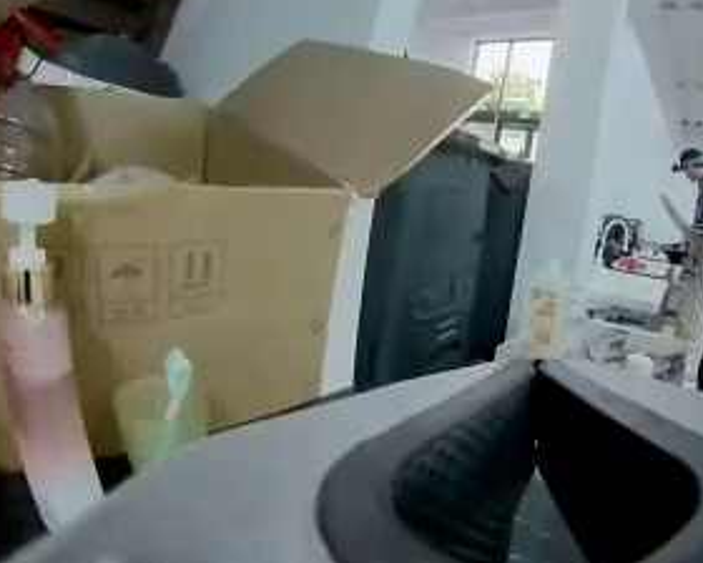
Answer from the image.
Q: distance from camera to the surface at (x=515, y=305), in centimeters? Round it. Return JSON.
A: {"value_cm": 137}
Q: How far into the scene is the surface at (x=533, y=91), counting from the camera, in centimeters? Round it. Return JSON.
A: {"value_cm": 329}
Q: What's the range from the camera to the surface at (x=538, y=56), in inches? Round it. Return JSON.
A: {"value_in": 126}
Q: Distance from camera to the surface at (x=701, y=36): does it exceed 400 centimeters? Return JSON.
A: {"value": false}
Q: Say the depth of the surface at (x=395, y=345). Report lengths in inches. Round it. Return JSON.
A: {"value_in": 44}
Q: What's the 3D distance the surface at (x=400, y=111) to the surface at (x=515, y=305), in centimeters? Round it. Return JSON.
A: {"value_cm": 108}
